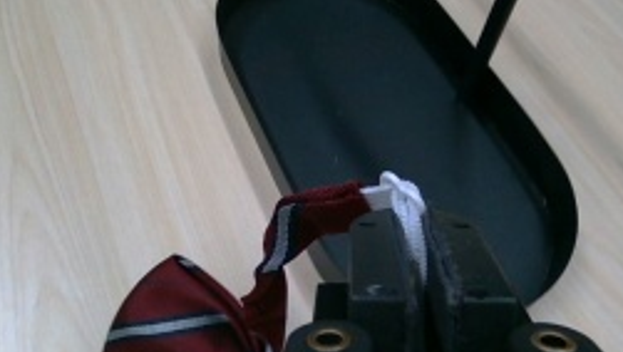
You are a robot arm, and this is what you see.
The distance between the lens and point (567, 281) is 0.30 metres.
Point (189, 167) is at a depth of 0.32 metres.
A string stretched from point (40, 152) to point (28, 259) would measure 0.07 metres.
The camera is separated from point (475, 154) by 0.34 metres.
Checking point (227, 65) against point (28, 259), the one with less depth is point (28, 259).
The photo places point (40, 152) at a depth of 0.32 metres.
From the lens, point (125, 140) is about 0.33 metres away.
